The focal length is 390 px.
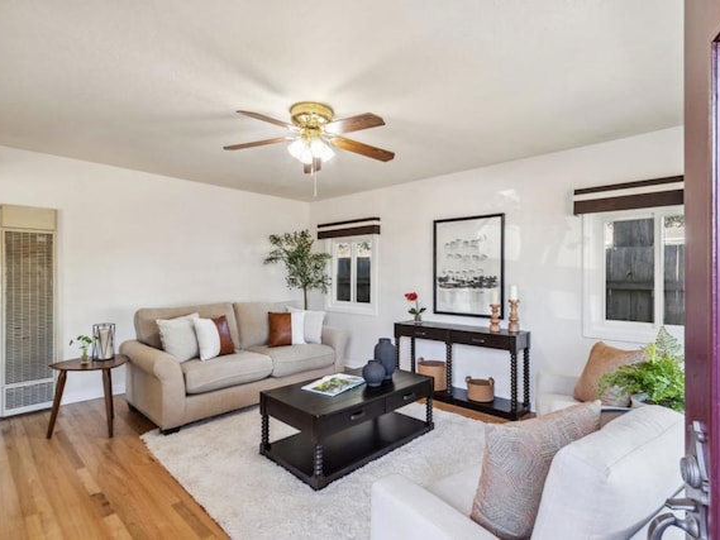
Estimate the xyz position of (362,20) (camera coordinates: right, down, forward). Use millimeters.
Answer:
(14, -1121, 1759)

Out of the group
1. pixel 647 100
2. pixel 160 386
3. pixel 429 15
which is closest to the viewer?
pixel 429 15

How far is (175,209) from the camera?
462cm

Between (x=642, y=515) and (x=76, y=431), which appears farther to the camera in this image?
(x=76, y=431)

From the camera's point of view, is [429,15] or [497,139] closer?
[429,15]

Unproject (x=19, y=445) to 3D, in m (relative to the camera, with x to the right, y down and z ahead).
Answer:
(-2.51, 1.30, 2.97)

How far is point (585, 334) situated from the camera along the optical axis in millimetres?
3349

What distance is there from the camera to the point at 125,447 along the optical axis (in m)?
2.94

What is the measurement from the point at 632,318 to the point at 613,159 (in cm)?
132

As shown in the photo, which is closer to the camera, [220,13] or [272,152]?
[220,13]

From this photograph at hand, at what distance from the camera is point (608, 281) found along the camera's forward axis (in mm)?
3262

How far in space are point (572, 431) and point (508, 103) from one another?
2.12 metres

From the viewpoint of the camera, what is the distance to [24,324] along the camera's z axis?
358cm

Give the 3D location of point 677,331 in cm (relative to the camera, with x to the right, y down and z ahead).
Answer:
(243, 47, 291)

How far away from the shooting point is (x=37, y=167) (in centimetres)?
373

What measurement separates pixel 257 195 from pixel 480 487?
4.83m

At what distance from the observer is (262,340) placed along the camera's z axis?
4487 mm

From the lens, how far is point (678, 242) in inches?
115

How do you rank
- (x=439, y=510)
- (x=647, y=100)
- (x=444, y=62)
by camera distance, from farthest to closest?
(x=647, y=100)
(x=444, y=62)
(x=439, y=510)

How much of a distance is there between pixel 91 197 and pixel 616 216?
493 cm

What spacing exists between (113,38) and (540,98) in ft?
7.87

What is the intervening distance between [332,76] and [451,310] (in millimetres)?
2848

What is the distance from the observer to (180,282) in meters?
4.66
